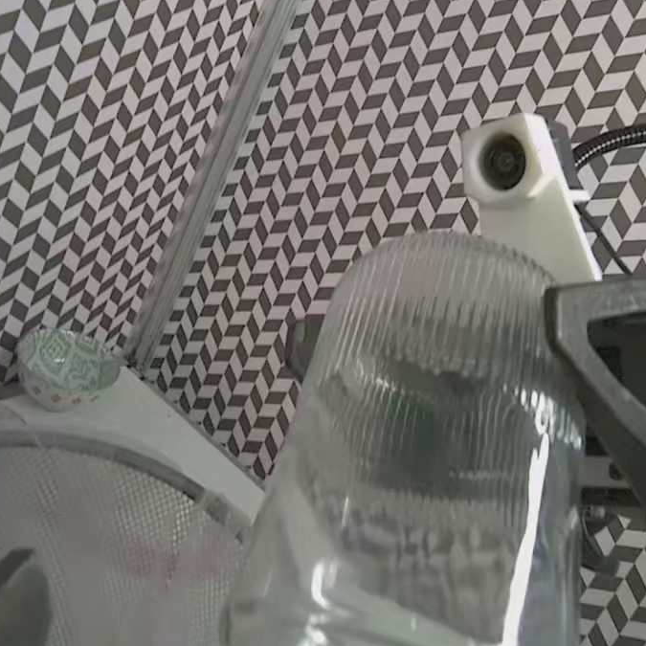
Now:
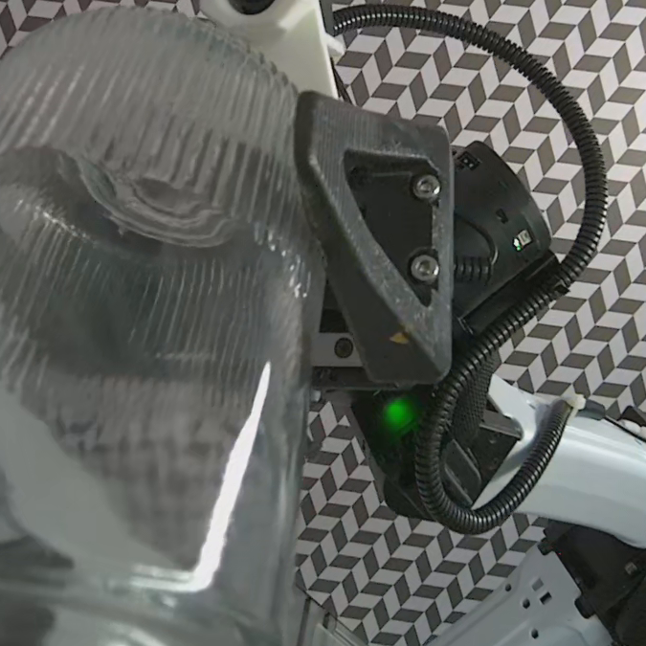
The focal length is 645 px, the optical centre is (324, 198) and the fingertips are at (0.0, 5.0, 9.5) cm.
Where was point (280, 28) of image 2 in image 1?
[530, 197]
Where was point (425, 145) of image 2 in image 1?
out of view
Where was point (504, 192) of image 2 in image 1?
out of view
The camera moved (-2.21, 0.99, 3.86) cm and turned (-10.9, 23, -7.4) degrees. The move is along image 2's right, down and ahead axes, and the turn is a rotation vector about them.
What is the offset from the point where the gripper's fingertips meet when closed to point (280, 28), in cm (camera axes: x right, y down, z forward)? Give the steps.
Match in image 1: (530, 197)
Lens distortion: small, but non-square pixels can throw off triangulation
Depth ≈ 21.7 cm
Right of the camera ≈ -1.5 cm
Down from the camera ≈ -5.4 cm
Offset = (right, down, depth) - fingertips = (-1.5, -5.4, 21.7) - (0.0, 5.0, 9.5) = (-1.5, -10.4, 12.2) cm
Between the fingers? no
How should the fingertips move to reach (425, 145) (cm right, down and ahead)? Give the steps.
Match in image 1: out of view, so can't triangulate
Depth ≈ 18.0 cm
Right of the camera = (x - centre x) * depth / focal length = (425 - 324) * 18.0 / 645 = 2.8 cm
Down from the camera = (y - centre y) * depth / focal length = (145 - 198) * 18.0 / 645 = -1.5 cm
Offset = (right, down, depth) - fingertips = (2.8, -1.5, 18.0) - (0.0, 5.0, 9.5) = (2.8, -6.5, 8.5) cm
Between the fingers? no
